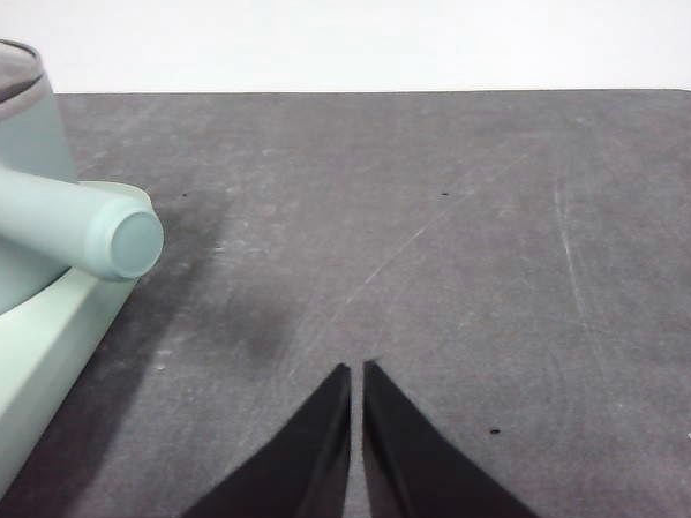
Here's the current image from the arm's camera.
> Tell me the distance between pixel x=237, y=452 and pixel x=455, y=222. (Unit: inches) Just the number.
9.5
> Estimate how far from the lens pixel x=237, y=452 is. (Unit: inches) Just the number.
9.4
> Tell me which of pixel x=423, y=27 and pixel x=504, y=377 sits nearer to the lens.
pixel x=504, y=377
